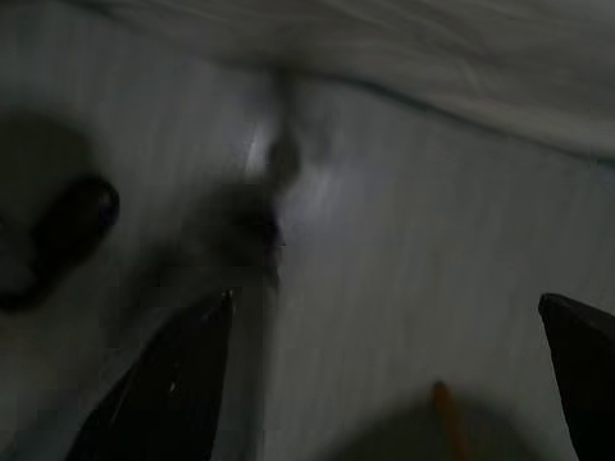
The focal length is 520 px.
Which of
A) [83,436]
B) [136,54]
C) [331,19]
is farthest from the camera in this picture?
[136,54]

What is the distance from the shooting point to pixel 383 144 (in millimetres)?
604

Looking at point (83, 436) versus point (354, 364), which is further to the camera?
point (354, 364)

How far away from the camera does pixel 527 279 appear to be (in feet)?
2.122

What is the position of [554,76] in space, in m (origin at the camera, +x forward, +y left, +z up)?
(0.277, -0.137, 0.086)

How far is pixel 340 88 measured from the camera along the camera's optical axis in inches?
23.17

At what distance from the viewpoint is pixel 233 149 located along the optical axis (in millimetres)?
596

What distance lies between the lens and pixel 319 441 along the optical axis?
2.151ft

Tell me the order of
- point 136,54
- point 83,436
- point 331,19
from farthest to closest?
point 136,54
point 331,19
point 83,436

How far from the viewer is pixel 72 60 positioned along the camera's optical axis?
56.9cm

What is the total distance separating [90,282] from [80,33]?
0.272 metres

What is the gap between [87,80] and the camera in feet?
1.884

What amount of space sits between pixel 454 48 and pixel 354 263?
37.5 cm

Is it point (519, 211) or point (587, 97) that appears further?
point (519, 211)

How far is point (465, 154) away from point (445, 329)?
224 millimetres

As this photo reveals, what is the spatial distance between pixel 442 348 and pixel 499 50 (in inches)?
18.30

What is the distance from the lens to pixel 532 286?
2.127 feet

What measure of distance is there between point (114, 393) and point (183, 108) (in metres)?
0.541

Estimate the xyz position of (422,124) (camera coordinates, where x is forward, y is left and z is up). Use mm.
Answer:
(603, -136, 124)

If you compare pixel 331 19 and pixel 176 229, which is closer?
pixel 331 19

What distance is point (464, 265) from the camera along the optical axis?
2.090 feet

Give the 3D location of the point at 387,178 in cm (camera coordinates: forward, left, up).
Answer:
(61.2, -9.6, 6.1)

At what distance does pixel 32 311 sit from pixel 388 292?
0.419 metres
